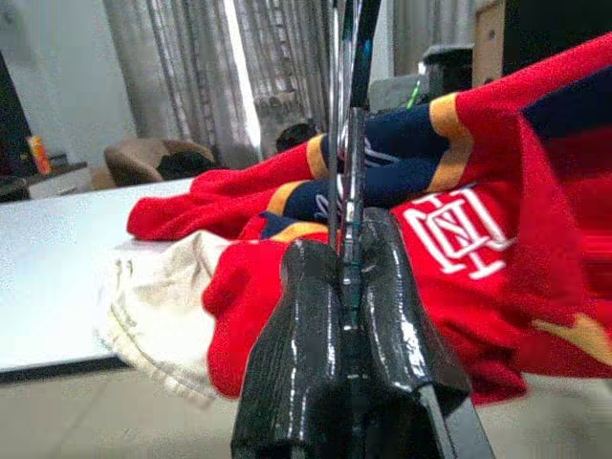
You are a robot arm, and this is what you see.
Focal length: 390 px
Where along the depth axis is point (477, 148), counting from the camera? Answer in m.
0.262

farther from camera: point (244, 277) than point (475, 429)? Reply YES or NO.
YES.

Estimate depth: point (192, 262). Answer in m.
0.305

In terms of depth, which comes first from the camera: point (349, 338) or point (440, 239)?
point (349, 338)

